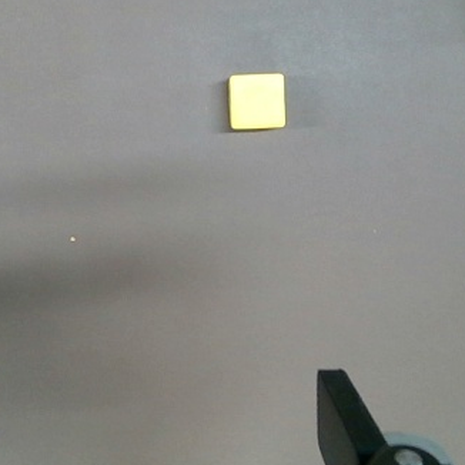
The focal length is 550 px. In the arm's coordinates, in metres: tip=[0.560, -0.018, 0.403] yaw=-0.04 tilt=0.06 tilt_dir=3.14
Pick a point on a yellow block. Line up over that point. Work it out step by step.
Yellow block: pixel (256, 93)
Going straight down, the gripper lands at: (202, 191)
Gap right in the picture ≈ 0.051 m
Gap up in the picture ≈ 0.097 m
Picture right, in the arm's axes = (cos(yaw), sin(yaw)) = (cos(-0.04), sin(-0.04)) = (0.999, -0.040)
Picture up, in the arm's axes = (-sin(yaw), cos(yaw)) = (0.040, 0.999)
Move = gap right · picture right + gap up · picture up = 0.051 · (0.999, -0.040) + 0.097 · (0.040, 0.999) = (0.055, 0.095) m
Goal = tip + move = (0.560, -0.018) + (0.055, 0.095) = (0.615, 0.077) m
Length of the move = √(0.055² + 0.095²) = 0.110 m
Lined up to begin with (within 0.02 m)? 0.110 ≥ 0.02, so no
